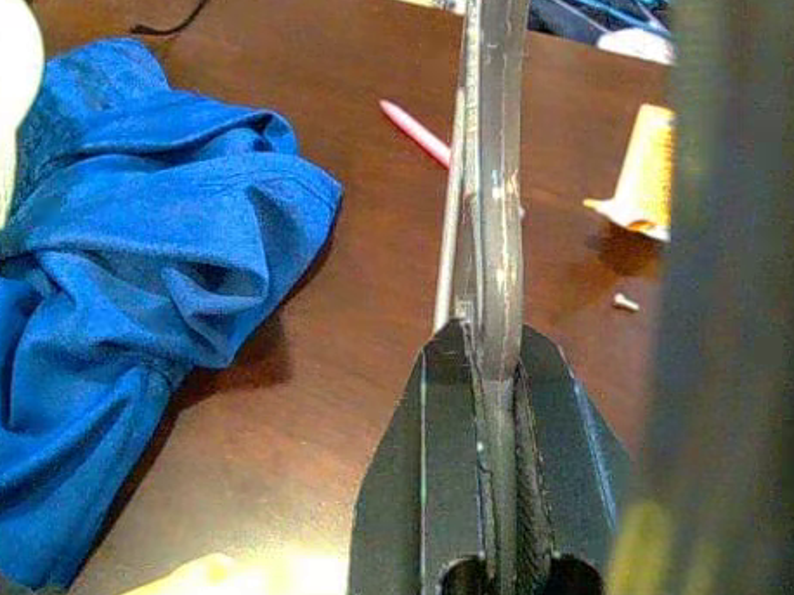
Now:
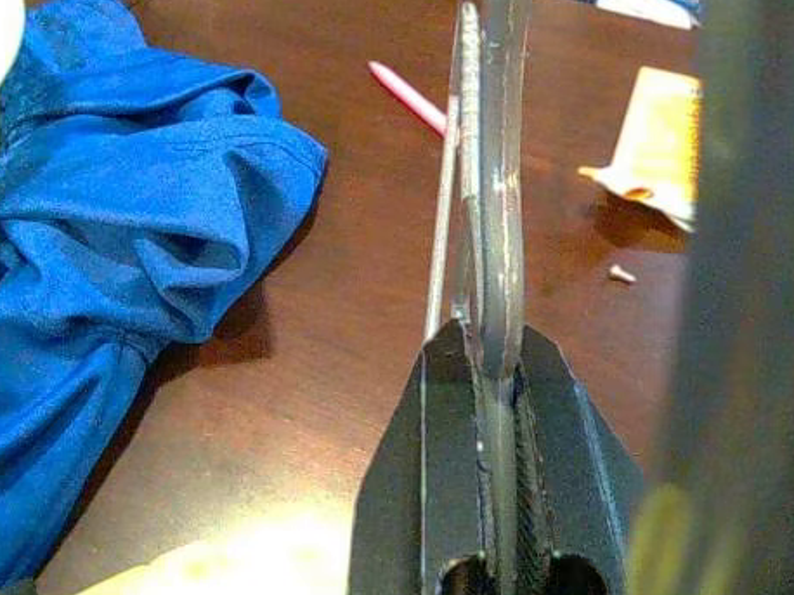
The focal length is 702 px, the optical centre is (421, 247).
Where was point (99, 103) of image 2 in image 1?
[125, 142]
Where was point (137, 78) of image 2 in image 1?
[162, 118]
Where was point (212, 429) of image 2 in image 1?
[233, 451]
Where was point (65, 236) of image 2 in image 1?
[95, 266]
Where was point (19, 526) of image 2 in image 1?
[51, 541]
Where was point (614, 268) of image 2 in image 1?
[618, 296]
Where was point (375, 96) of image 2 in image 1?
[387, 134]
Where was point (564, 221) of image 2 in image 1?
[570, 251]
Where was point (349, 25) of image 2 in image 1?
[361, 66]
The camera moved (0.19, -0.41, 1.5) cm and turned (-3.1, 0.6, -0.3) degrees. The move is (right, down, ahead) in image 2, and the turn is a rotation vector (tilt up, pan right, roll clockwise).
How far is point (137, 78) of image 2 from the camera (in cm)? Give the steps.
Match in image 1: (162, 118)
Lens distortion: small
Without the rotation = (162, 118) rotated by (3.1, -0.6, 0.3) degrees = (151, 76)
Parallax in x = 151 - 137 = 14 px
Pixels from centre = 151 - 421 = -270 px
Depth = (focal length * move right - pixels from centre * move ahead) / parallax = (702 * 0.19 - (-270) * 1.5) / 14 = (133.38 - (-405)) / 14 = 538.38 / 14 = 38.5 cm
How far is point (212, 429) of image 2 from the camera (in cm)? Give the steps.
Match in image 1: (233, 451)
Lens distortion: small
Without the rotation = (233, 451) rotated by (3.1, -0.6, 0.3) degrees = (227, 410)
Parallax in y = 410 - 429 = -19 px
Pixels from centre = 410 - 247 = 163 px
Depth = (focal length * move down - pixels from centre * move ahead) / parallax = (702 * (-0.41) - 163 * 1.5) / (-19) = (-287.82 - 244.5) / (-19) = -532.32 / (-19) = 28.0 cm
